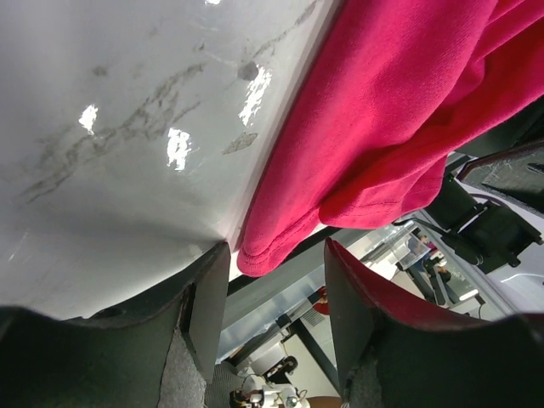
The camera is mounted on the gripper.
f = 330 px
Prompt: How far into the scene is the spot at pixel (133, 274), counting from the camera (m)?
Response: 0.117

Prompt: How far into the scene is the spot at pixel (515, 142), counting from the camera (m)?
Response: 0.243

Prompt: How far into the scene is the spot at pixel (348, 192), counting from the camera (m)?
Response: 0.159

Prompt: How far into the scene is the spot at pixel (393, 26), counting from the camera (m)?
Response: 0.078

